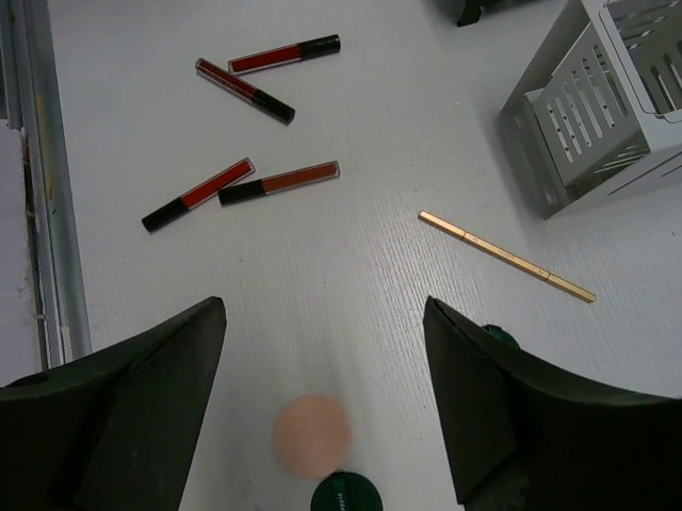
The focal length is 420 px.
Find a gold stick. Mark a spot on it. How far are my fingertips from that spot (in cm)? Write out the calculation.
Where the fingertips would meet: at (323, 308), depth ≈ 14.9 cm
Gold stick: at (443, 226), depth ≈ 34.3 cm
Ahead = object depth - fingertip depth = 34.3 - 14.9 = 19.4 cm
Right of the fingertips ≈ 9.1 cm
Down from the fingertips ≈ -4.6 cm
Total distance = √(ahead² + right² + down²) = √(19.4² + 9.1² + (-4.6)²) = 21.9 cm
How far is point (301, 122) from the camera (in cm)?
37.2
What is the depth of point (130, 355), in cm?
9.1
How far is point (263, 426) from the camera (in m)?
0.32
